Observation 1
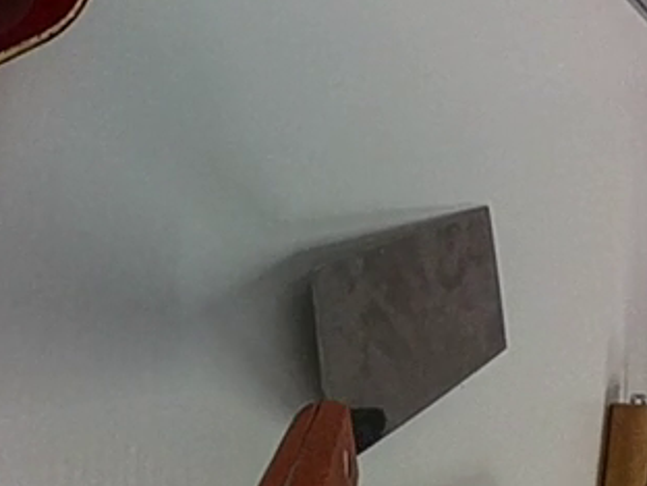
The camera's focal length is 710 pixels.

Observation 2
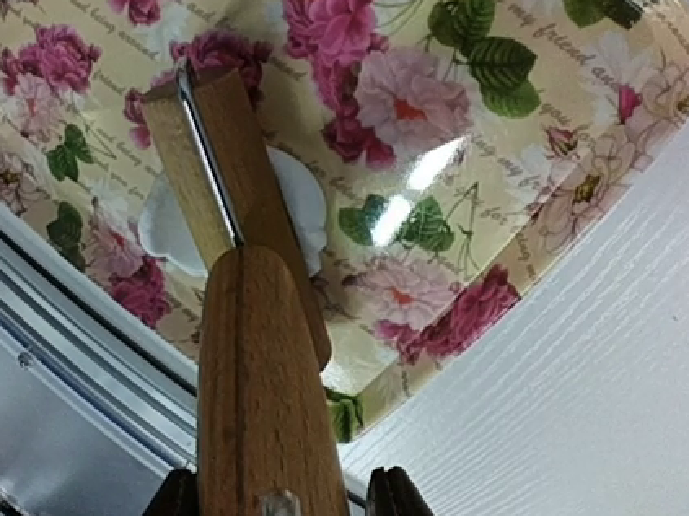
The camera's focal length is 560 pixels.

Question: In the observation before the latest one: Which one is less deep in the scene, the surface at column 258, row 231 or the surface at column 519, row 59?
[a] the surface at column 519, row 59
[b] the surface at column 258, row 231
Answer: b

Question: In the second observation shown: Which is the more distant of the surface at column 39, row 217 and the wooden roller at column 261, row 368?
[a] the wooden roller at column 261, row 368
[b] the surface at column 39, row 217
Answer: b

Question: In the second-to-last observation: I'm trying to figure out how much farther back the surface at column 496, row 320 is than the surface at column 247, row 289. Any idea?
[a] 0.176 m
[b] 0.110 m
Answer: b

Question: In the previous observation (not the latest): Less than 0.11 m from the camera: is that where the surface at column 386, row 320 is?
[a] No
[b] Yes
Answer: a

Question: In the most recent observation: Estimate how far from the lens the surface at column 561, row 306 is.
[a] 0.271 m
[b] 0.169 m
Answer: b

